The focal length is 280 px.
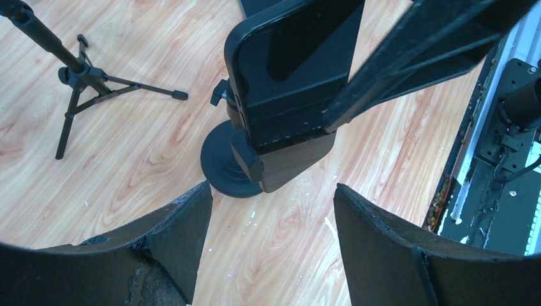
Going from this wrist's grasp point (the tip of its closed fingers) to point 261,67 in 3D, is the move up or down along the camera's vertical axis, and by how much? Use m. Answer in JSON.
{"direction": "up", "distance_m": 0.056}

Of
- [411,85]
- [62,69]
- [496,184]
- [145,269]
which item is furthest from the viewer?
[496,184]

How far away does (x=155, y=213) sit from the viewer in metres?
0.099

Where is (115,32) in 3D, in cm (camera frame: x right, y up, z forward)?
(-25.2, 19.5, 43.0)

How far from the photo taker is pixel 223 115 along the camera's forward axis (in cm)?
40.5

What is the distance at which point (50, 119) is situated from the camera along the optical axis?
0.385m

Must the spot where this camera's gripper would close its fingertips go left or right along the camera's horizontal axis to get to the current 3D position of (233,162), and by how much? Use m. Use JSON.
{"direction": "left", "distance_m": 0.056}

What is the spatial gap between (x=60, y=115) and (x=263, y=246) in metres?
0.340

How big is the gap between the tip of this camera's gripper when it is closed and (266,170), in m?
0.037

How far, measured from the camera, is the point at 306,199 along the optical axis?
0.380 m

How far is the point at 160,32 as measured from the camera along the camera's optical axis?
436mm

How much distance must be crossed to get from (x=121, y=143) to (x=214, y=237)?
18.6 centimetres

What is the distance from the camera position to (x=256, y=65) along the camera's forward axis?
4.64 inches

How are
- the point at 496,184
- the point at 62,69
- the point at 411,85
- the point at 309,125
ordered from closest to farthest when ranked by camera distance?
the point at 411,85
the point at 309,125
the point at 62,69
the point at 496,184

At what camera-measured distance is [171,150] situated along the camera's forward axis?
1.264 ft

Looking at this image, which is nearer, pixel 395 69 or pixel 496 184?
pixel 395 69

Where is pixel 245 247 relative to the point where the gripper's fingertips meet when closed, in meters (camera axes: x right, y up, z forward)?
(-0.037, -0.102, 0.208)

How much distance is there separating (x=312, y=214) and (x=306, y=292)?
9.8 centimetres

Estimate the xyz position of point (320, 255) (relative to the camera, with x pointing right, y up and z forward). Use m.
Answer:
(0.059, -0.131, 0.361)

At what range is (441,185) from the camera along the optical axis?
0.401 meters

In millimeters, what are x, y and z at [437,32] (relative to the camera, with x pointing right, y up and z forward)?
(54, 41, 91)

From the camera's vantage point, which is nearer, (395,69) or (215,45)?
(395,69)

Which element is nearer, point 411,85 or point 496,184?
point 411,85

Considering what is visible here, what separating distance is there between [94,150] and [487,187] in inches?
22.22

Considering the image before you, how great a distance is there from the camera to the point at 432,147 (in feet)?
1.359

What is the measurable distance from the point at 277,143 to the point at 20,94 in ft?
1.451

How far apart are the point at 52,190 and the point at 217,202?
218 millimetres
